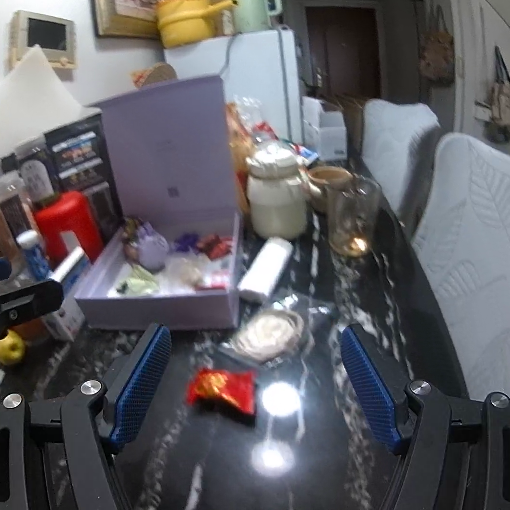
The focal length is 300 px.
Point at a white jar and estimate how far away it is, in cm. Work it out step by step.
Pixel: (277, 203)
Opposite edges: (278, 140), (278, 237)
Size in pixels = 237 − 140 = 97 px
True size ≈ 16.1 cm
Depth = focal length × true size ÷ size in pixels = 300 × 16.1 ÷ 97 = 49.8 cm
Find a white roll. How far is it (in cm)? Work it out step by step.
Pixel: (267, 268)
Opposite edges: (252, 262), (280, 279)
Size in pixels = √((280 − 252)² + (279 − 262)²) = 33 px
True size ≈ 4.9 cm
Depth = focal length × true size ÷ size in pixels = 300 × 4.9 ÷ 33 = 44.5 cm
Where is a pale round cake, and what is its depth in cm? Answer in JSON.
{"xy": [272, 330], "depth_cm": 32.5}
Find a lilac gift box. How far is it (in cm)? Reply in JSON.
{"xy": [161, 304], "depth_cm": 34.4}
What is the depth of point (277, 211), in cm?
47.1
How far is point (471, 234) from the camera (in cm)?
35.0
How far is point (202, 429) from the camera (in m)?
0.247
